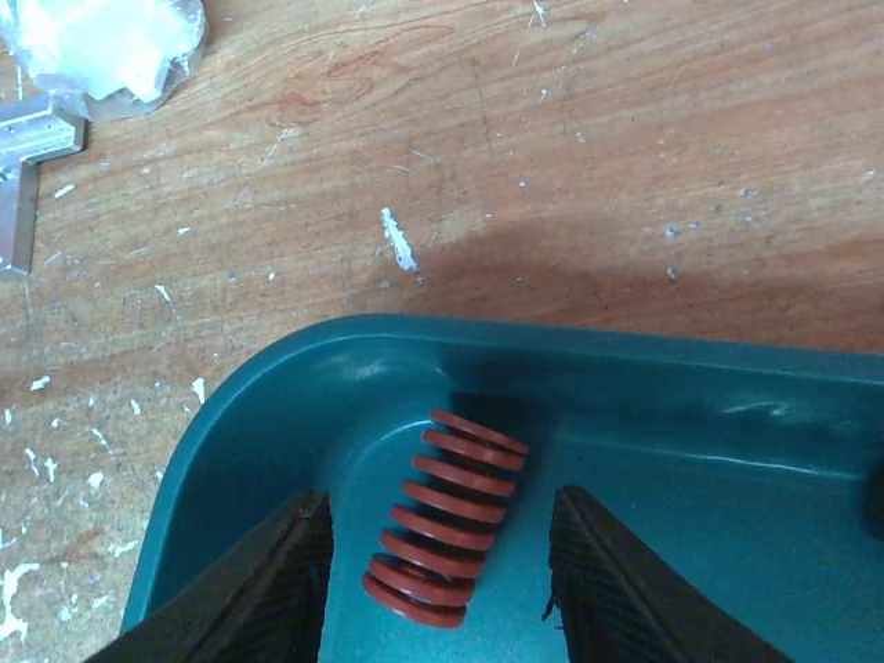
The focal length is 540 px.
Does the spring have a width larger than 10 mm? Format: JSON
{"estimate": true}

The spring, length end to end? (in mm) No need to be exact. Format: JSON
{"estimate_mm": 51}

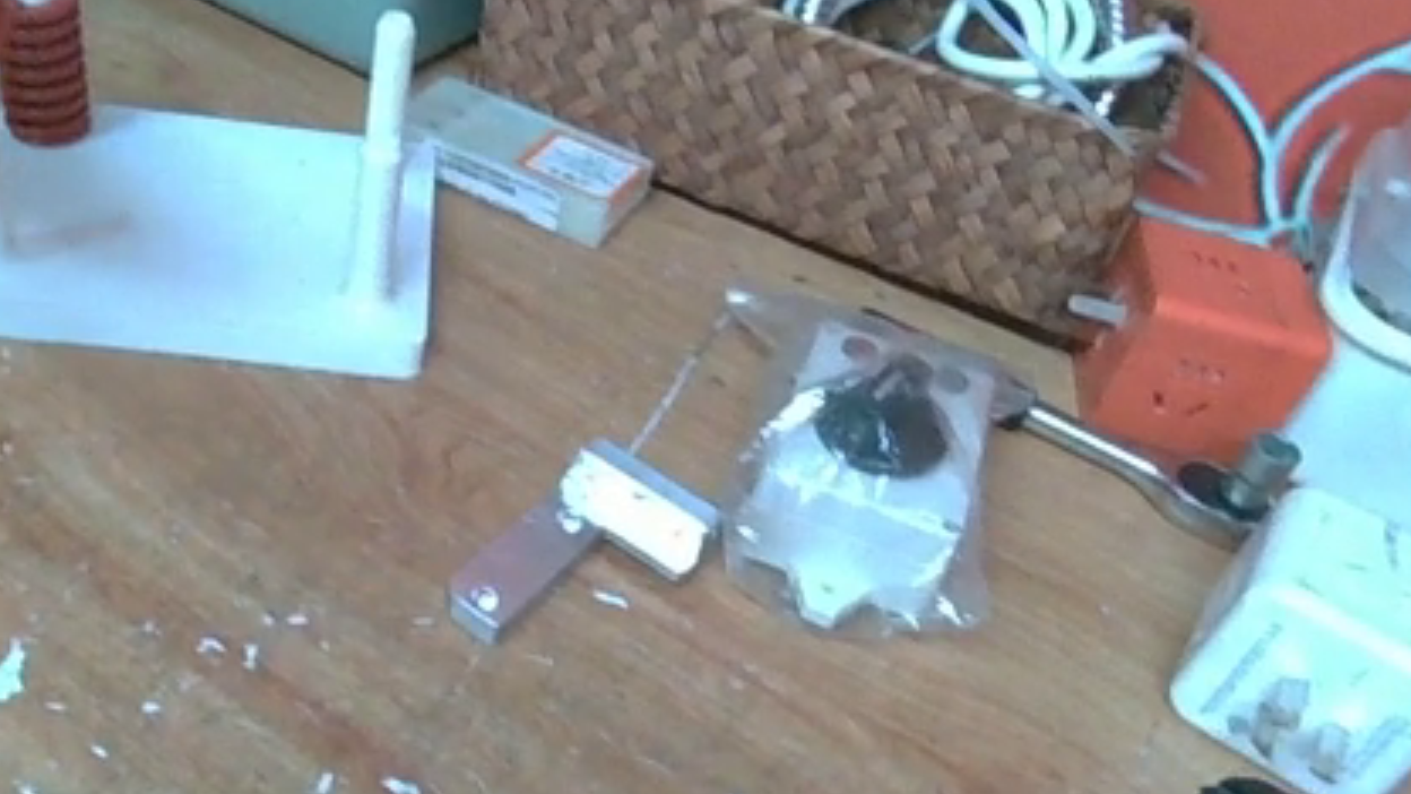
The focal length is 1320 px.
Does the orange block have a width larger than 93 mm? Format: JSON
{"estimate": false}

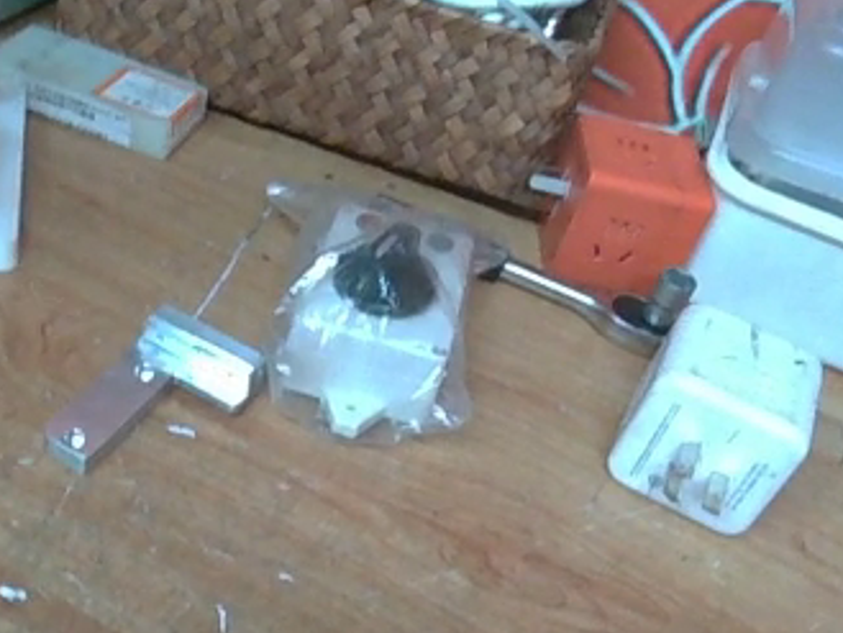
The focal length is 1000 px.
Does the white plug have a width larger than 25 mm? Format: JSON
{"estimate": true}

